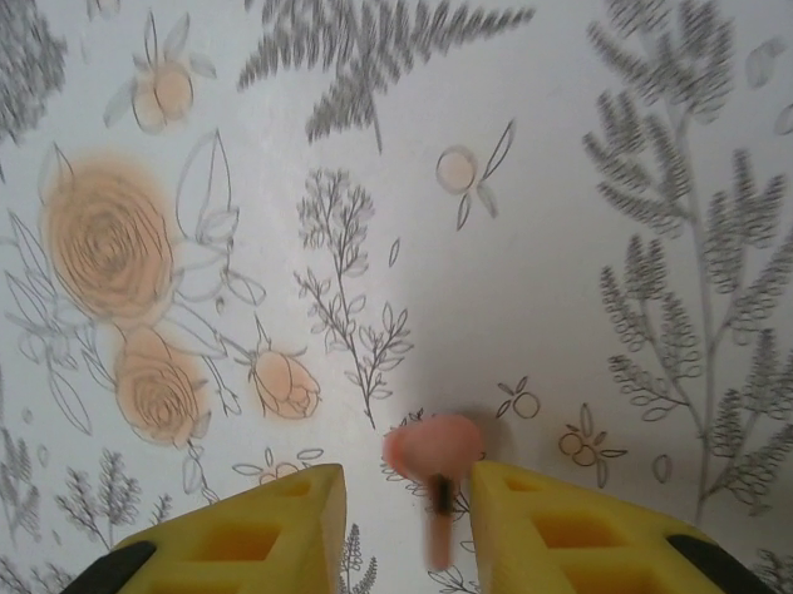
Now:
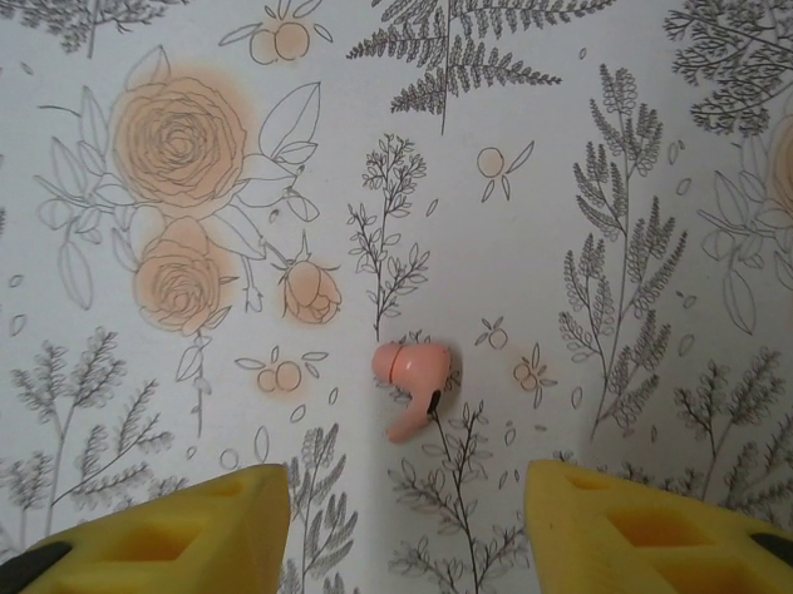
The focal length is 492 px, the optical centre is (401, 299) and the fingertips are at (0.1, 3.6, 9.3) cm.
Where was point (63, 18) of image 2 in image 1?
out of view
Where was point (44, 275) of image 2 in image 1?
[46, 407]
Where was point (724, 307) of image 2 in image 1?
out of view
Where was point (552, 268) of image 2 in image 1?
[584, 298]
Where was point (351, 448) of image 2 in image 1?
[379, 549]
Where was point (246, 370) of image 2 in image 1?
[246, 476]
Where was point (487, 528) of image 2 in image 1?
out of view
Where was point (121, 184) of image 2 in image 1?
[73, 305]
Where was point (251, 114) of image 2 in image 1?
[161, 195]
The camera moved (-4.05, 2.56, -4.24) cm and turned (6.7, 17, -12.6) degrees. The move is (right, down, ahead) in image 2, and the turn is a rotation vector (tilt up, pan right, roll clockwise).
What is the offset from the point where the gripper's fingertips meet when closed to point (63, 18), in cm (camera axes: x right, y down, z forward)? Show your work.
Same point in image 1: out of view, so can't triangulate
Estimated depth ≈ 13.8 cm
Right of the camera ≈ -9.6 cm
Down from the camera ≈ -8.0 cm
Offset = (right, down, depth) − fingertips = (-9.6, -8.0, 13.8) − (0.1, 3.6, 9.3) = (-9.7, -11.6, 4.5) cm
Would closing now pinch that exact spot? no
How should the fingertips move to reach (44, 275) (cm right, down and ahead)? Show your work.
Same point in image 1: (46, 407)
Lens distortion: small
Without the rotation = (46, 407) rotated by (-6.7, -17, 12.6) degrees = (-297, 386)
Disparity in x = -297 − 44 = -341 px
Pixels from centre = -297 − 401 = -698 px
Depth = (focal length × move right − pixels from centre × move ahead) ÷ disparity = (492 × (-4.05) − (-698) × (-4.24)) ÷ (-341) = (-1992.6 − 2959.52) ÷ (-341) = -4952.12 ÷ (-341) = 14.5 cm
Right of the camera ≈ -10.7 cm
Down from the camera ≈ -0.7 cm
Offset = (right, down, depth) − fingertips = (-10.7, -0.7, 14.5) − (0.1, 3.6, 9.3) = (-10.8, -4.3, 5.2) cm
Would closing now pinch that exact spot? no
